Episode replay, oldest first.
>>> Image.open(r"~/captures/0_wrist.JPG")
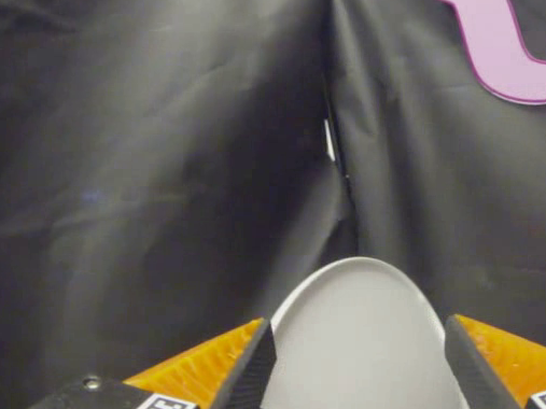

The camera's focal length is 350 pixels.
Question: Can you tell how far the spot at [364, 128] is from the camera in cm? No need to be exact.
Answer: 56 centimeters

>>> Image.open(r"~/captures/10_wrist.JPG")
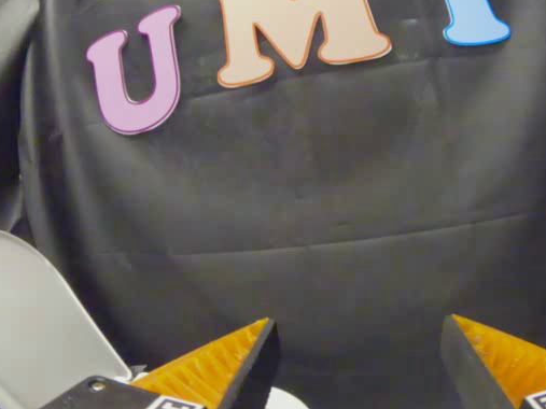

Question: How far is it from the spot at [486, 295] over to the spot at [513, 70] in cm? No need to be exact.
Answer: 58 centimeters

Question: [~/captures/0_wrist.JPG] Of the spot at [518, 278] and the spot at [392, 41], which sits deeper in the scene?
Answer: The spot at [392, 41]

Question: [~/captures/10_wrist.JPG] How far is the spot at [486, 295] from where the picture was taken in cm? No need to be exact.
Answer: 64 centimeters

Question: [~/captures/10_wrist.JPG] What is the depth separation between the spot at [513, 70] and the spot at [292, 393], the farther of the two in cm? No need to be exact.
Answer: 21 centimeters

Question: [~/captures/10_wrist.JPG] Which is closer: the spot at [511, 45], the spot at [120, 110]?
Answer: The spot at [511, 45]

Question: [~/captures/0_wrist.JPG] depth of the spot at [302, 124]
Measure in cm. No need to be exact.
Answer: 55 centimeters

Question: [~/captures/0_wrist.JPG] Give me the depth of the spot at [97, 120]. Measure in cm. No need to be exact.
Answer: 38 centimeters

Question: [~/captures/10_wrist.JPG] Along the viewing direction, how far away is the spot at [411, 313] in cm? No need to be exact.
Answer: 67 centimeters

